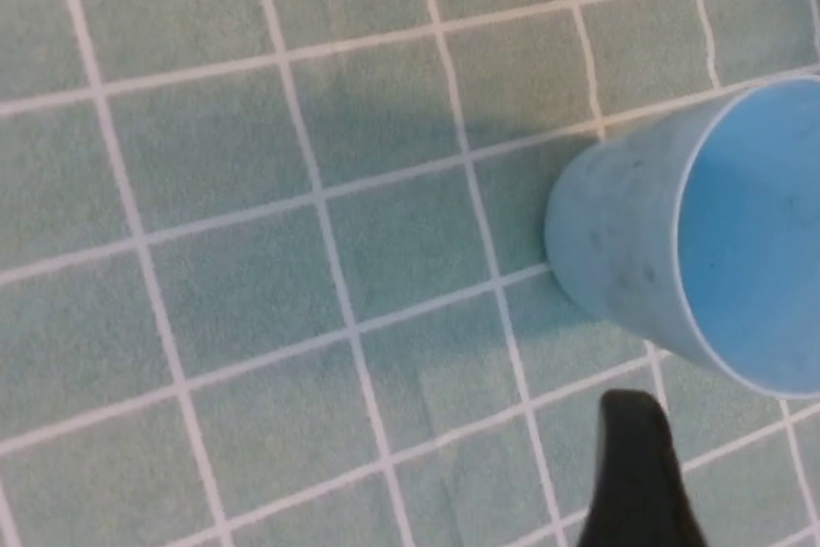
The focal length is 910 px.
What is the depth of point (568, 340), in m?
0.28
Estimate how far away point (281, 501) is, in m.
0.24
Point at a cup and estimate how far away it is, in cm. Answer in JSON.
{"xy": [742, 230], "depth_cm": 28.1}
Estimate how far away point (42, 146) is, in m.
0.22
